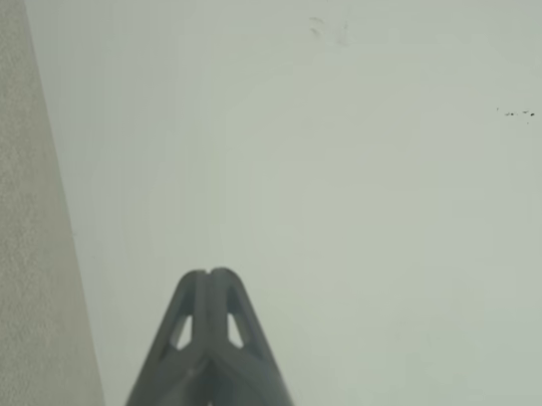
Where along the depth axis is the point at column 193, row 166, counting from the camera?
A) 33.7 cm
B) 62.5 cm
B) 62.5 cm
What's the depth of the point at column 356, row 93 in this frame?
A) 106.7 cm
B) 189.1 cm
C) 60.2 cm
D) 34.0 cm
C) 60.2 cm
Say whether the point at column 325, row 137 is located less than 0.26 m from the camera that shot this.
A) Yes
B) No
B) No
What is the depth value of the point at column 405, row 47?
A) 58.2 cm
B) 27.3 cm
A) 58.2 cm
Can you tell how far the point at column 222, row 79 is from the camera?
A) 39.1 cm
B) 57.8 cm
B) 57.8 cm
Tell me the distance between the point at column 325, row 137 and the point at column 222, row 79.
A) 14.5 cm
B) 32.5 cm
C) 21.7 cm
A) 14.5 cm
